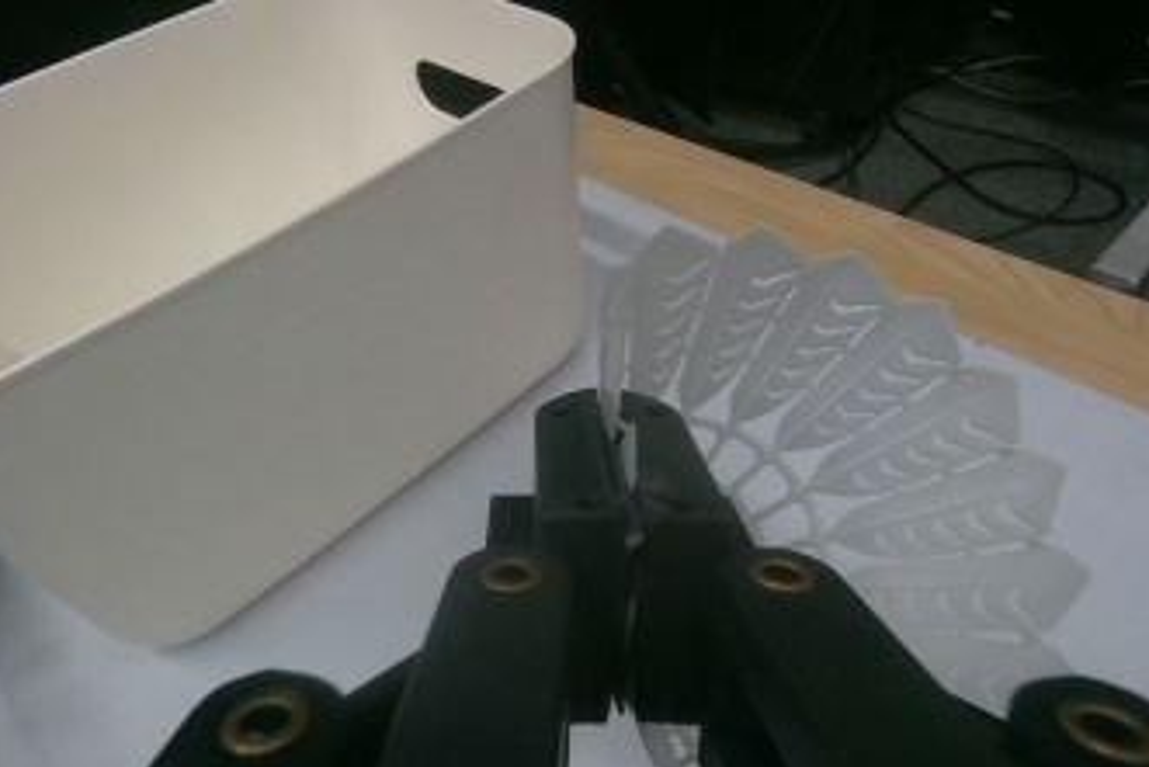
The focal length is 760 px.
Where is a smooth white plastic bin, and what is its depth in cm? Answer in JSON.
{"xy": [199, 209], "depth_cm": 37.3}
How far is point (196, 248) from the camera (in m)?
0.382
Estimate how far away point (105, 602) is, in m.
0.247
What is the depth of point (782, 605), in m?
0.067
